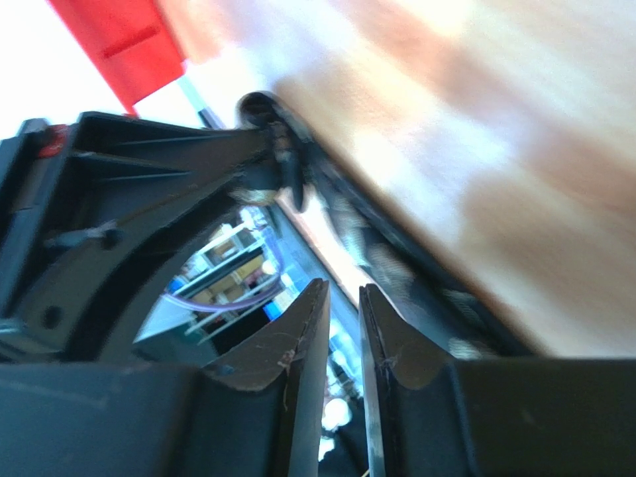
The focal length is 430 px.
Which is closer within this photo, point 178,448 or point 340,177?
point 178,448

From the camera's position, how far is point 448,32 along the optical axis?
76mm

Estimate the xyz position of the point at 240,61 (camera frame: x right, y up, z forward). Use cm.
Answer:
(-4.2, 9.6, 23.2)

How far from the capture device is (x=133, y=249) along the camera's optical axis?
187 millimetres

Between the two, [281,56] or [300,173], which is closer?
[281,56]

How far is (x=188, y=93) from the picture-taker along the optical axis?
1.852ft

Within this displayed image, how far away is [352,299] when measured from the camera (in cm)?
34.7

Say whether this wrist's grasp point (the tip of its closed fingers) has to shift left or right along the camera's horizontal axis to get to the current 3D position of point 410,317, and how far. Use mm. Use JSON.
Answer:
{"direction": "right", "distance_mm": 25}

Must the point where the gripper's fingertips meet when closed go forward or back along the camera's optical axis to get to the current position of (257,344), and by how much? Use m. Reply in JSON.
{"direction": "back", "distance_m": 0.061}

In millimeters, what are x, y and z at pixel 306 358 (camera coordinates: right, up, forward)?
(-2, -24, 85)

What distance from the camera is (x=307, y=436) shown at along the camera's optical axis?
0.089 m

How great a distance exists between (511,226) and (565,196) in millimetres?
20

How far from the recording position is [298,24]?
0.134 m

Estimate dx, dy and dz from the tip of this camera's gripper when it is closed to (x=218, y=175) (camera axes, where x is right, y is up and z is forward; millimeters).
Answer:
(-51, 44, 37)

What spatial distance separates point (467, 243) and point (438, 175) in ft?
0.070

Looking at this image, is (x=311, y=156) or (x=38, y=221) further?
(x=311, y=156)

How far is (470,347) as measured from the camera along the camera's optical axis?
0.126 m

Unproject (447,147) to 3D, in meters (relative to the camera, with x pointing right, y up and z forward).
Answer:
(0.030, 0.021, 0.097)

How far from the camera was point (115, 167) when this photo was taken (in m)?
0.184

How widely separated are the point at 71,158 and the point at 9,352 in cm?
7.7

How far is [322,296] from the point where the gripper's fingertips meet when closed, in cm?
2.4

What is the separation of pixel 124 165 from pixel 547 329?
0.168 meters

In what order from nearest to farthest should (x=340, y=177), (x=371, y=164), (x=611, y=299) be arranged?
1. (x=611, y=299)
2. (x=371, y=164)
3. (x=340, y=177)

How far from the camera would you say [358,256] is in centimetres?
17.2

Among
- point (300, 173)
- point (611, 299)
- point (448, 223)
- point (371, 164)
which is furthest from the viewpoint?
point (300, 173)

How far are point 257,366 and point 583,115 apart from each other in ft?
0.214

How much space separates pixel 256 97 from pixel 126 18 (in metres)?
0.254
